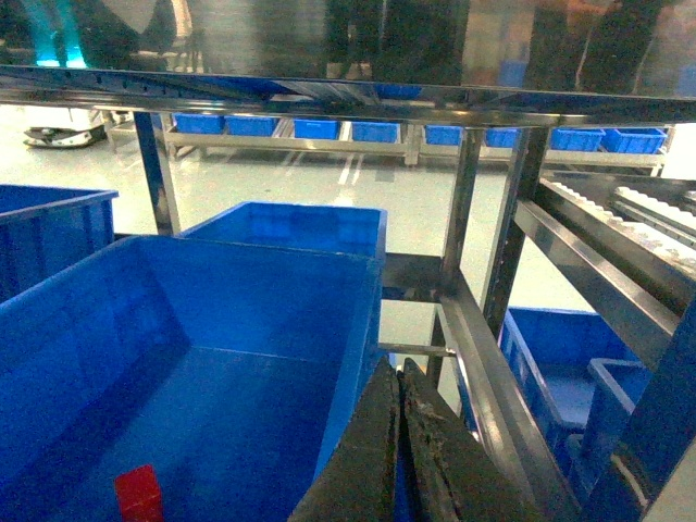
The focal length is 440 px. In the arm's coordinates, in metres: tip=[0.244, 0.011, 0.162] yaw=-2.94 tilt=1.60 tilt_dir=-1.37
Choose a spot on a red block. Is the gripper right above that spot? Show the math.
Red block: pixel (138, 494)
Spot straight below the gripper: below the image
Error right in the image: about -0.185 m
Error up in the image: about 0.145 m
Image right, in the arm's axes = (cos(yaw), sin(yaw)) = (cos(-2.94), sin(-2.94)) = (-0.980, -0.200)
Image up, in the arm's axes = (-sin(yaw), cos(yaw)) = (0.200, -0.980)
Move = error right * image right + error up * image up = -0.185 * (-0.980, -0.200) + 0.145 * (0.200, -0.980) = (0.210, -0.105) m
Target = tip + move = (0.244, 0.011) + (0.210, -0.105) = (0.454, -0.094) m
Distance to move = sqrt(0.210^2 + (-0.105)^2) = 0.235 m
Lined up (within 0.02 m)? 0.235 >= 0.02, so no
